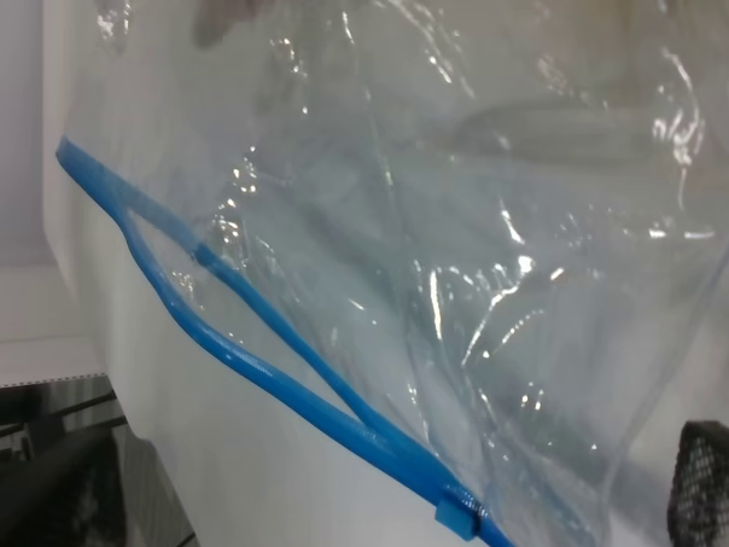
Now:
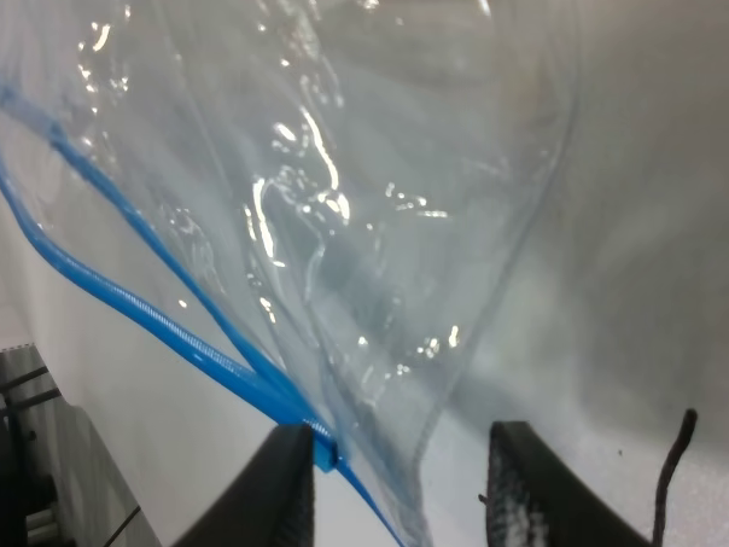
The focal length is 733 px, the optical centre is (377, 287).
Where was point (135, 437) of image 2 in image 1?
[207, 473]
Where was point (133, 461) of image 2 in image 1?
[201, 496]
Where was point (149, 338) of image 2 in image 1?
[235, 381]
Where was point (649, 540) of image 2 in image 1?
on the gripper
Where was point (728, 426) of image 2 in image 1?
out of view
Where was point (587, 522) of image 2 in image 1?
on the gripper
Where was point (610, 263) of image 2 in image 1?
[698, 357]
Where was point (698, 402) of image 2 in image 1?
out of view
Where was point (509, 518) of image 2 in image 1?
on the gripper
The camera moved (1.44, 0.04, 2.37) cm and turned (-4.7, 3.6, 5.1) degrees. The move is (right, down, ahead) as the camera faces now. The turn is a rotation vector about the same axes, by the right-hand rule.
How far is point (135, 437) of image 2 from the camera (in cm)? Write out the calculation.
In image 1: (207, 473)
Lens distortion: small
Corrected for the turn = (207, 473) rotated by (4.7, -3.6, -5.1) degrees = (176, 429)
Shift in x = 176 - 135 = 41 px
Pixels from centre = 176 - 377 = -201 px
Depth = (focal length * move right - pixels from centre * move ahead) / shift = (733 * 1.44 - (-201) * 2.37) / 41 = (1055.52 - (-476.37)) / 41 = 1531.89 / 41 = 37.4 cm
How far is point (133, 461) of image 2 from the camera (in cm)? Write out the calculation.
In image 1: (201, 496)
Lens distortion: small
Corrected for the turn = (201, 496) rotated by (4.7, -3.6, -5.1) degrees = (172, 452)
Shift in x = 172 - 133 = 39 px
Pixels from centre = 172 - 377 = -205 px
Depth = (focal length * move right - pixels from centre * move ahead) / shift = (733 * 1.44 - (-205) * 2.37) / 39 = (1055.52 - (-485.85)) / 39 = 1541.37 / 39 = 39.5 cm
